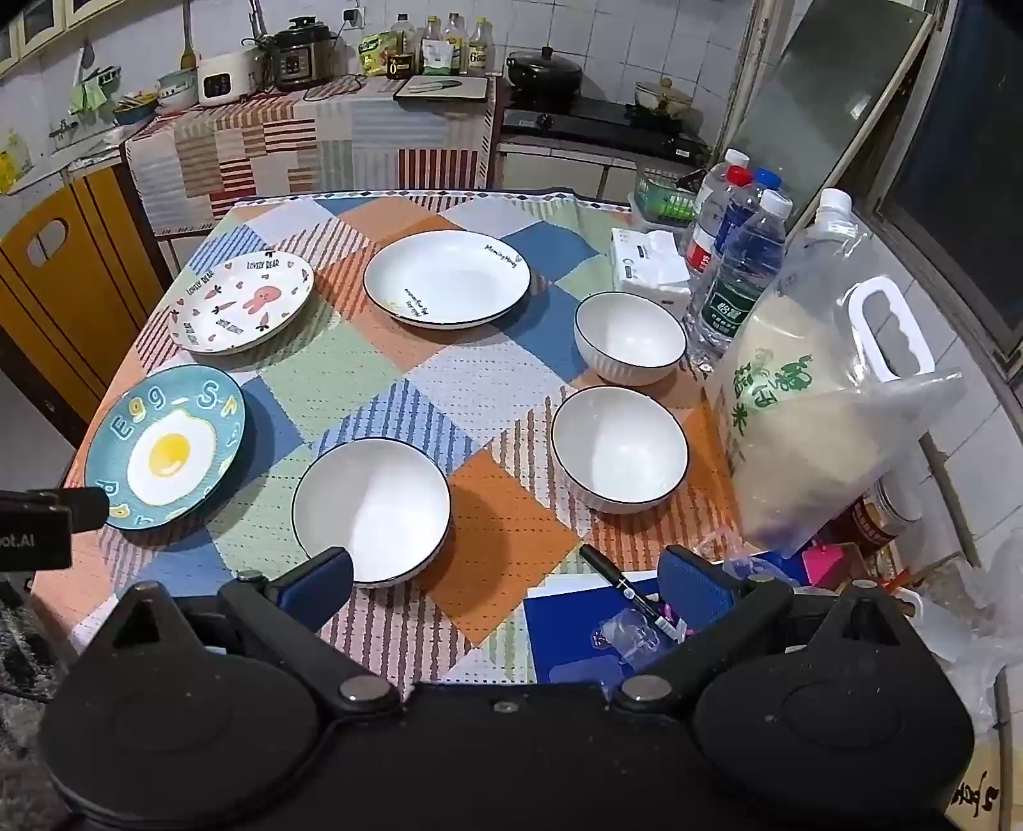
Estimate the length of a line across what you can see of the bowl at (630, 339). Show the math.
Actual size ≈ 12.3 cm
Edges: (574, 328), (685, 350)
Size in pixels = √((685 − 574)² + (350 − 328)²) = 113 px
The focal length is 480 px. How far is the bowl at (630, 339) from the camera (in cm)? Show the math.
Depth = focal length × actual size / size in pixels = 480 × 12.3 / 113 = 52.2 cm
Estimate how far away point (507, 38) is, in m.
1.294
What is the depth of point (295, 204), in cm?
72.5
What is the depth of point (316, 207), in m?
0.719
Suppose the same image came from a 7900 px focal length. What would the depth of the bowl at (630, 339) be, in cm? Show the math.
Depth = focal length × actual size / size in pixels = 7900 × 12.3 / 113 = 859.9 cm
